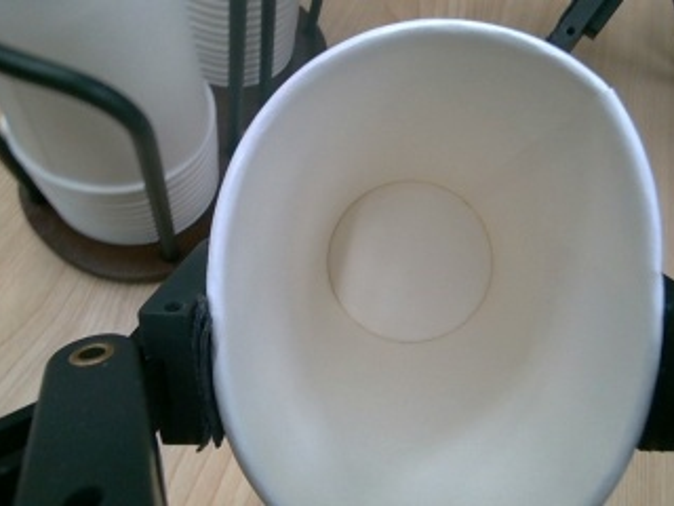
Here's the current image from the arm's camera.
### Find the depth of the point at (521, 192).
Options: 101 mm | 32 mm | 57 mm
101 mm

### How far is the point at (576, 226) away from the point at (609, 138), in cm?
1.9 cm

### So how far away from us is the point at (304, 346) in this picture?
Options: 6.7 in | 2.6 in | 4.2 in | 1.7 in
4.2 in

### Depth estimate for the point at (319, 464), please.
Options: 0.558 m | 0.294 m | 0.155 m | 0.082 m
0.082 m

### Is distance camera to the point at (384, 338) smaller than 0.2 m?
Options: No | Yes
Yes

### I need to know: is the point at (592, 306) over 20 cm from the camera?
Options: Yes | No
No

